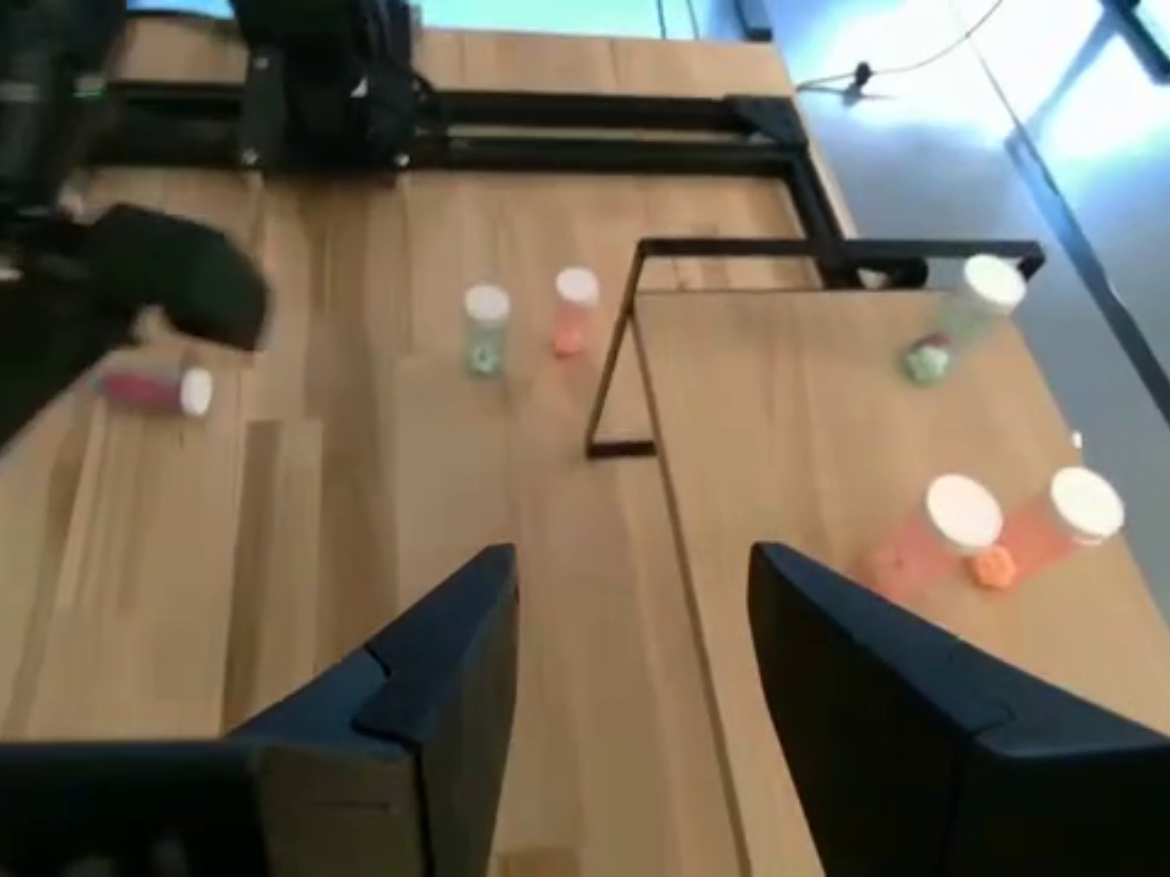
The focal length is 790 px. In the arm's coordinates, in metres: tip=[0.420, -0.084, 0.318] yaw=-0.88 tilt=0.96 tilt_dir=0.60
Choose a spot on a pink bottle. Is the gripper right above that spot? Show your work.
Pink bottle: pixel (949, 532)
Spot straight below the gripper: (507, 851)
Error right in the image ≈ 0.129 m
Error up in the image ≈ 0.074 m
Image right, in the arm's axes = (cos(yaw), sin(yaw)) = (cos(-0.88), sin(-0.88)) = (0.637, -0.771)
Image up, in the arm's axes = (-sin(yaw), cos(yaw)) = (0.771, 0.637)
Move = error right × image right + error up × image up = 0.129 × (0.637, -0.771) + 0.074 × (0.771, 0.637) = (0.139, -0.052) m
Target = tip + move = (0.420, -0.084) + (0.139, -0.052) = (0.559, -0.136) m
Length of the move = √(0.139² + (-0.052)²) = 0.148 m
Lined up (within 0.02 m)? 0.148 ≥ 0.02, so no
